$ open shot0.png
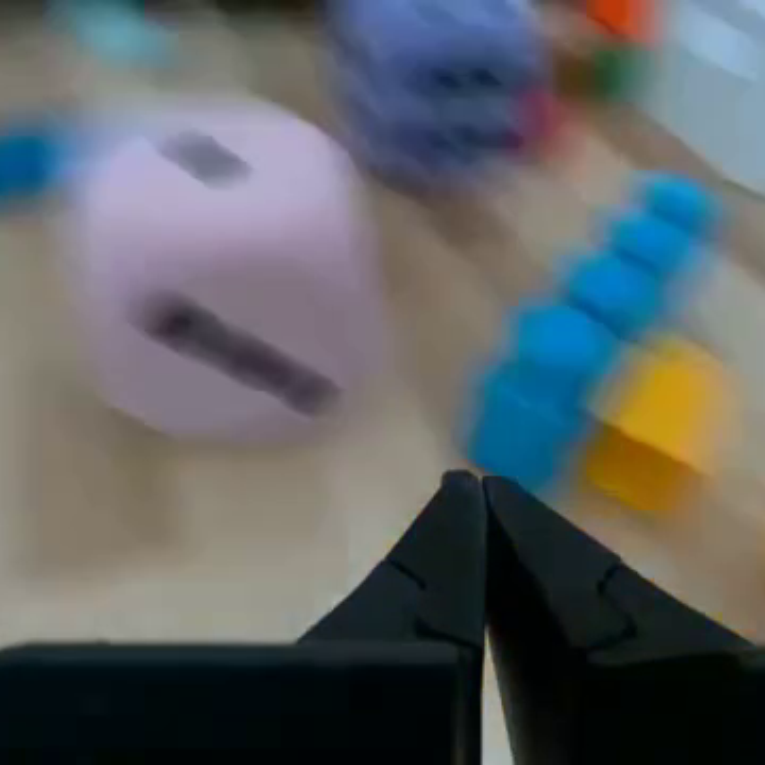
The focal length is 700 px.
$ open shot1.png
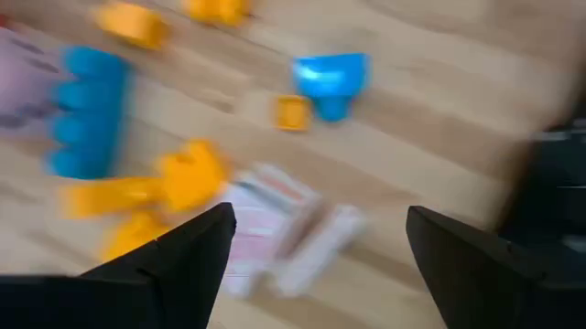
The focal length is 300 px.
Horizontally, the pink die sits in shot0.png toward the left.
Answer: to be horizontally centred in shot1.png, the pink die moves right.
